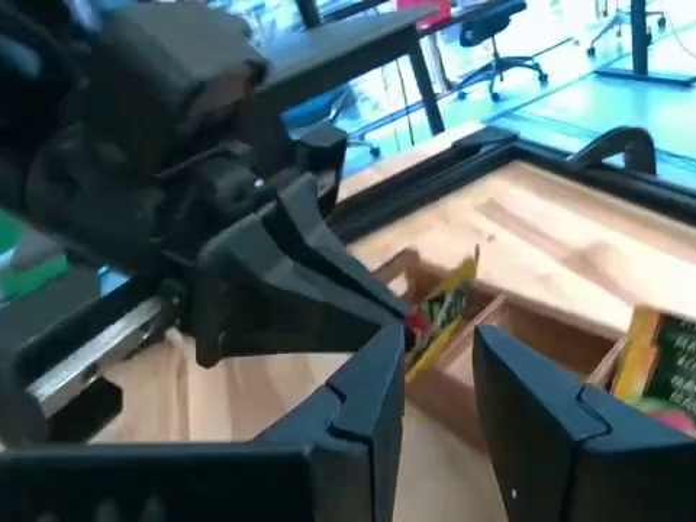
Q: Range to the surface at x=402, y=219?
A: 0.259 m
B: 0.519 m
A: B
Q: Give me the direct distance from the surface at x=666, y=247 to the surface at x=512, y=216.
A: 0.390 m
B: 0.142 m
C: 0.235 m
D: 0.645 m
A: B
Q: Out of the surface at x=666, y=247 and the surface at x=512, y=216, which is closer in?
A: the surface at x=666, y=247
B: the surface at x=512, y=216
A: A
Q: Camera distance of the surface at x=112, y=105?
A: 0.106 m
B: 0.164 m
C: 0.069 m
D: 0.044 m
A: B
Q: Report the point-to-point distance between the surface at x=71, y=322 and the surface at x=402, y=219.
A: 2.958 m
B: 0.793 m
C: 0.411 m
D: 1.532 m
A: C
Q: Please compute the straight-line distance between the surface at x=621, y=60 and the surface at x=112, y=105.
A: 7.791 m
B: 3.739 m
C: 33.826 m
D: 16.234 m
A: B
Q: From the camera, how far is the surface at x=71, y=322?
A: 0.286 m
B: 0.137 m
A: B
